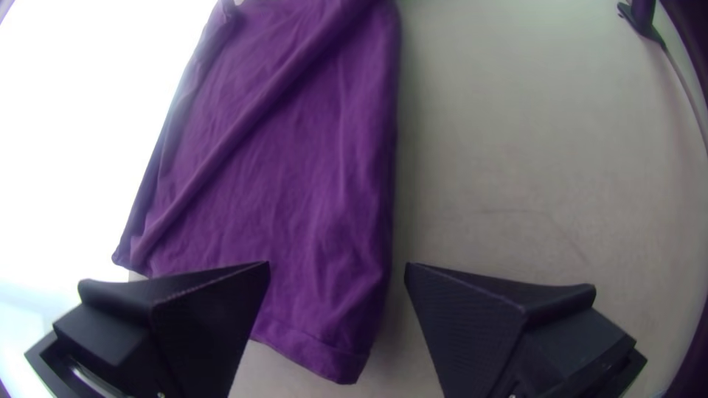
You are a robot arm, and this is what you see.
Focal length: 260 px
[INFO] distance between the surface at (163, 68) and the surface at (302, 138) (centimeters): 60.6
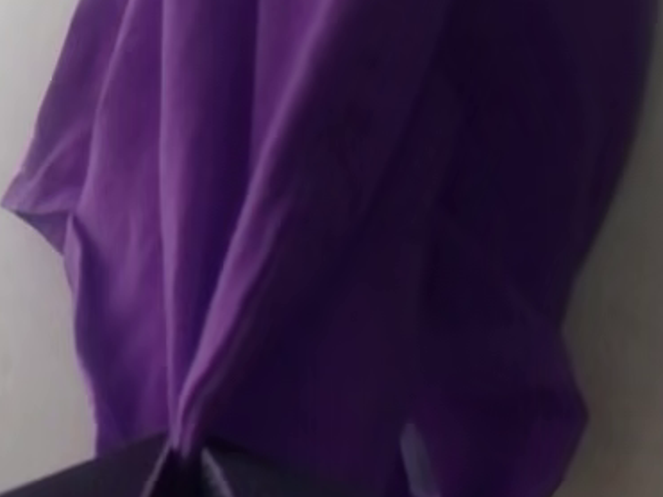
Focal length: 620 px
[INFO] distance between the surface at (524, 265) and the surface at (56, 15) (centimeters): 25.3
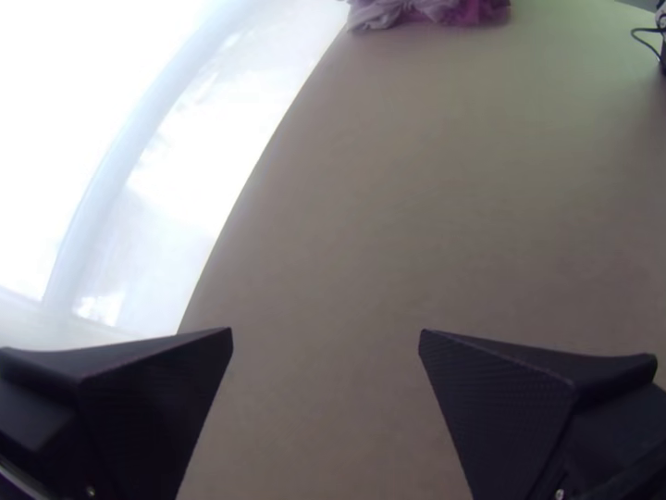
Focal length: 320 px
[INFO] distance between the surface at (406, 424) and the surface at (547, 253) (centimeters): 21.1
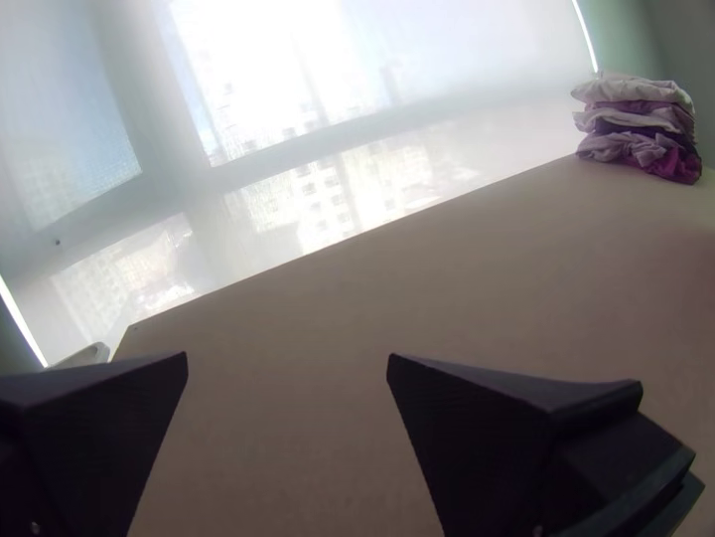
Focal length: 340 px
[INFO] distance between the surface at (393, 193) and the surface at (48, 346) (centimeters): 88.7
